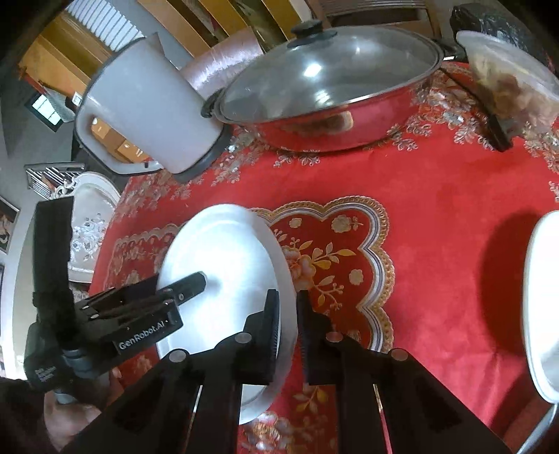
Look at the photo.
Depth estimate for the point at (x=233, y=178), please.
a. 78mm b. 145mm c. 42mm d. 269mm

d

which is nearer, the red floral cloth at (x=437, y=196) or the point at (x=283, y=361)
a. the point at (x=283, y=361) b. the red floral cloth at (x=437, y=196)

a

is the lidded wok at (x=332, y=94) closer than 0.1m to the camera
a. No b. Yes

a

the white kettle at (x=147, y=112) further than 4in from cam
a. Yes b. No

a

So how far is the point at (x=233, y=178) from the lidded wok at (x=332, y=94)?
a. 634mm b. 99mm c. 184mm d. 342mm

c

